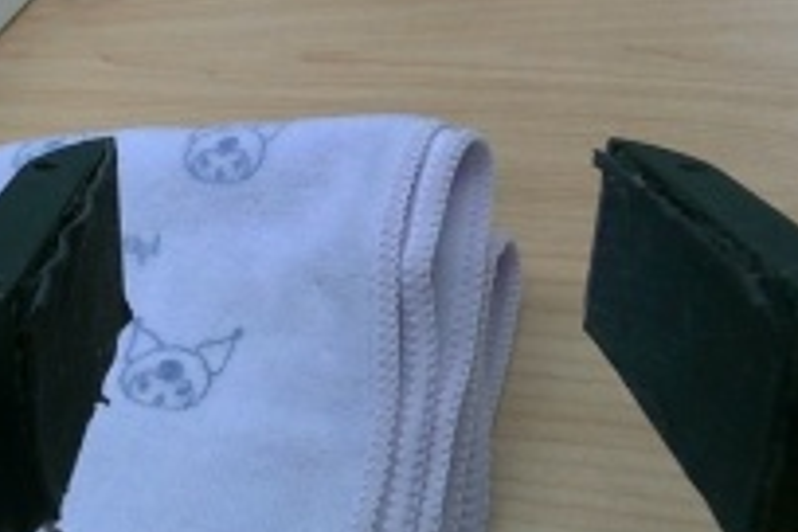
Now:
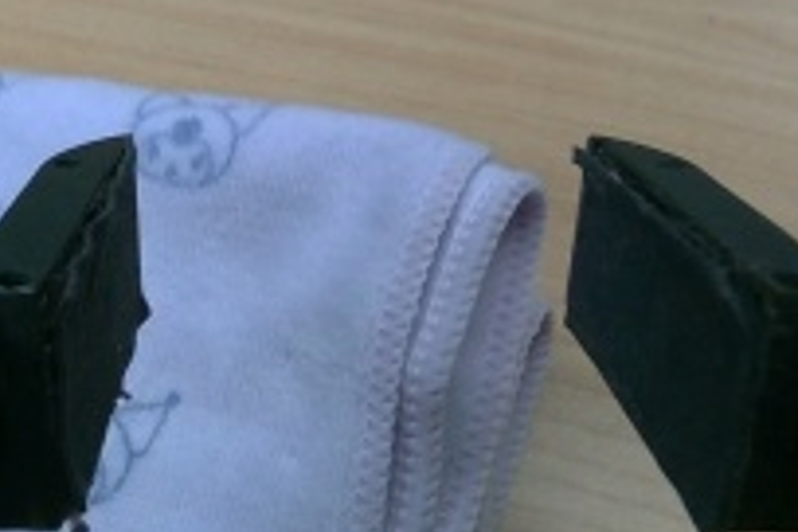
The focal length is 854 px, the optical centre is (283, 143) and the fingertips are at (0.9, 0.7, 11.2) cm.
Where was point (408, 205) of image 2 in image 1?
[390, 163]
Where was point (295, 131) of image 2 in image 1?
[305, 132]
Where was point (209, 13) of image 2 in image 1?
[233, 97]
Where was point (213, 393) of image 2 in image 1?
[269, 321]
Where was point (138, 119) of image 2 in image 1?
[191, 143]
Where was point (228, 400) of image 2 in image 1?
[282, 324]
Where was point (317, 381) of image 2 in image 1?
[342, 294]
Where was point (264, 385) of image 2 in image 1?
[305, 307]
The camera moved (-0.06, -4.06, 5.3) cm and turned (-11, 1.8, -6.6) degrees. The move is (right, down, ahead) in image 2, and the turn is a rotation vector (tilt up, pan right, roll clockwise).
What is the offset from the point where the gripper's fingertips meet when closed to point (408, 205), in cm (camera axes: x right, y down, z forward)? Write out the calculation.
Match in image 1: (390, 163)
Lens distortion: small
Without the rotation = (390, 163) rotated by (11, -1.8, 6.6) degrees = (370, 9)
Parallax in y = 9 − 205 = -196 px
Pixels from centre = 9 − 143 = -134 px
Depth = (focal length × move down − pixels from centre × move ahead) ÷ parallax = (854 × (-4.06) − (-134) × 5.3) ÷ (-196) = (-3467.24 − (-710.2)) ÷ (-196) = -2757.04 ÷ (-196) = 14.1 cm
Right of the camera = (x − centre x) × depth ÷ focal length = (408 − 283) × 14.1 ÷ 854 = 2.1 cm
Down from the camera = (y − centre y) × depth ÷ focal length = (205 − 143) × 14.1 ÷ 854 = 1.0 cm
From the fingertips = (right, down, depth) − fingertips = (2.1, 1.0, 14.1) − (0.9, 0.7, 11.2) = (1.2, 0.3, 2.9) cm
Would the fingertips close on that exact spot? no
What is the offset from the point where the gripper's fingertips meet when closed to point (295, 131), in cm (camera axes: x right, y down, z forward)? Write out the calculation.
Match in image 1: (305, 132)
Lens distortion: small
Without the rotation = (305, 132) rotated by (11, -1.8, 6.6) degrees = (289, -33)
Parallax in y = -33 − 131 = -164 px
Pixels from centre = -33 − 143 = -176 px
Depth = (focal length × move down − pixels from centre × move ahead) ÷ parallax = (854 × (-4.06) − (-176) × 5.3) ÷ (-164) = (-3467.24 − (-932.8)) ÷ (-164) = -2534.44 ÷ (-164) = 15.5 cm
Right of the camera = (x − centre x) × depth ÷ focal length = (295 − 283) × 15.5 ÷ 854 = 0.2 cm
Down from the camera = (y − centre y) × depth ÷ focal length = (131 − 143) × 15.5 ÷ 854 = -0.2 cm
From the fingertips = (right, down, depth) − fingertips = (0.2, -0.2, 15.5) − (0.9, 0.7, 11.2) = (-0.7, -0.9, 4.3) cm
Would the fingertips close on that exact spot? no
